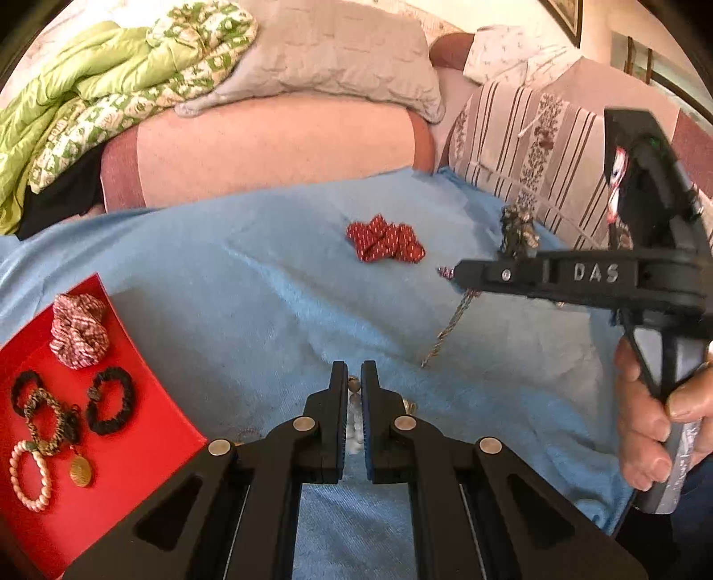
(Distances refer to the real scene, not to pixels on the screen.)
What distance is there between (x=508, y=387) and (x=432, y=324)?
10.3cm

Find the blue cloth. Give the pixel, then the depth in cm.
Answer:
(267, 313), 25.1 cm

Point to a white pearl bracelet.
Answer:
(355,421)

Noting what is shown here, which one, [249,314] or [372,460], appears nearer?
[372,460]

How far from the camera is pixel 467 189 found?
61.5cm

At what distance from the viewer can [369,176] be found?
600 millimetres

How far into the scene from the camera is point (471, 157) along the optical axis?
60.9 centimetres

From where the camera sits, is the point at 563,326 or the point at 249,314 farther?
the point at 563,326

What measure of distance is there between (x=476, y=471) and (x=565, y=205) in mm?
628

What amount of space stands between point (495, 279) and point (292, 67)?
547mm

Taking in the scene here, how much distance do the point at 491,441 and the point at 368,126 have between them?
2.129 feet

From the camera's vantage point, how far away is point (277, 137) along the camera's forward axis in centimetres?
45.6

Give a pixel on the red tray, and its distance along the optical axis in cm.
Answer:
[146, 427], 14.2 cm

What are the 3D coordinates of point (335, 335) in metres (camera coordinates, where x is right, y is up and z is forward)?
(-0.017, -0.034, 0.245)

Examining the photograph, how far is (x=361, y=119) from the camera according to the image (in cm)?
53.2

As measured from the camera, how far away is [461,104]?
0.586 metres

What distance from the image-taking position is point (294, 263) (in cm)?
31.1

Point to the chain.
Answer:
(448, 328)

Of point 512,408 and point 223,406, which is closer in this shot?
point 223,406

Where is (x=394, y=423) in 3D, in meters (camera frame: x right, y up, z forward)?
(0.012, -0.039, 0.078)

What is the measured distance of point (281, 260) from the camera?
1.023 feet
